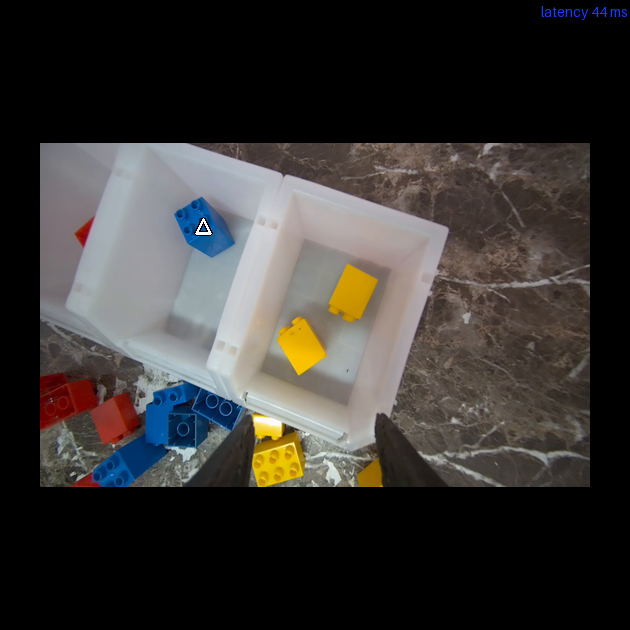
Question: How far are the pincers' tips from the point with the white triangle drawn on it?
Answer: About 18.1 centimetres from the point with the white triangle drawn on it.

